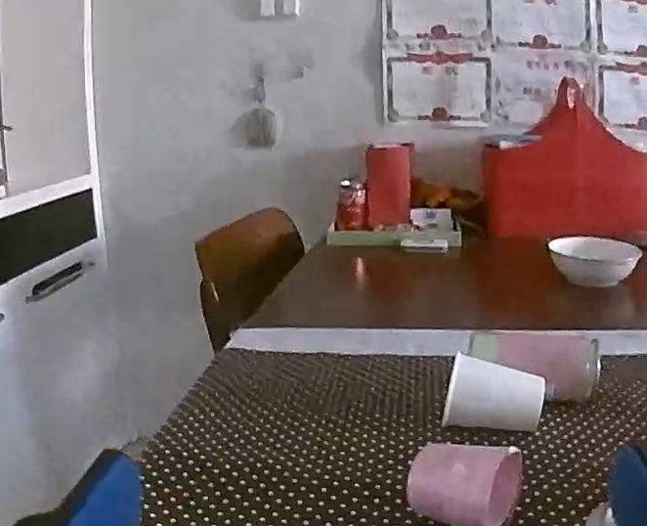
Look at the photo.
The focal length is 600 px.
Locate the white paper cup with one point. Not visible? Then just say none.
(495,395)
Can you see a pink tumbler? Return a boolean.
true
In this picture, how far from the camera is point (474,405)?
approximately 52.2 cm
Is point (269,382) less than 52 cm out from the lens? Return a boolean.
false
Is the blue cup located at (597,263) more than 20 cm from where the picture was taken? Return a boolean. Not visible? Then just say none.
none
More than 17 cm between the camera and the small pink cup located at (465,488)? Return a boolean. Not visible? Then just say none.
true
